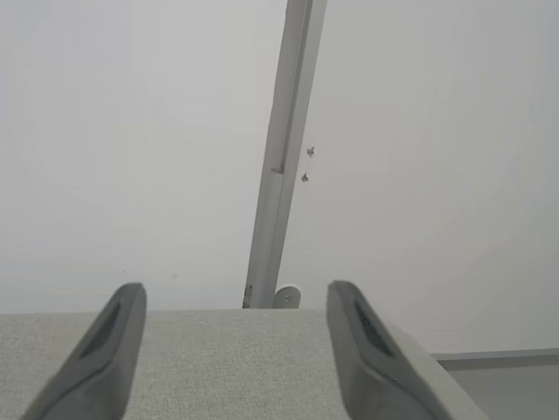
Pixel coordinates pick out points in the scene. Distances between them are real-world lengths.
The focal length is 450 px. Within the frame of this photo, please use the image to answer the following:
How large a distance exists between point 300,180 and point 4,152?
1.271 feet

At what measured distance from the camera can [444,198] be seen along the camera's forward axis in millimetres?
751

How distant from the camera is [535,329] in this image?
96.0cm

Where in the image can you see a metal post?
[285, 100]

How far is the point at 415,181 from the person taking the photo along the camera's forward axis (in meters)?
0.72

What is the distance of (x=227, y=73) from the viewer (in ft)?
1.63

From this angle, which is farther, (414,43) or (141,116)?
(414,43)

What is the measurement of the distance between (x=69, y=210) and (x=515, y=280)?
79.0 centimetres

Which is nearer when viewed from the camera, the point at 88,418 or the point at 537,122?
the point at 88,418

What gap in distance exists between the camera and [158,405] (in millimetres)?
308

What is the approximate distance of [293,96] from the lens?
1.933 feet

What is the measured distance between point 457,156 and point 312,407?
0.51 metres

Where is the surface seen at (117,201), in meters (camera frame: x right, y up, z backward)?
(-0.195, 0.010, -0.519)

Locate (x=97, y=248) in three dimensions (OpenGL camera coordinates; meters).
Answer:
(-0.227, -0.048, -0.534)

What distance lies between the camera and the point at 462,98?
0.68m

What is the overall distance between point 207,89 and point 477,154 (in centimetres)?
45.4

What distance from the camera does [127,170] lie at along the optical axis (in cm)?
50.7

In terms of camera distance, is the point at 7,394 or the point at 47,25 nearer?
the point at 7,394
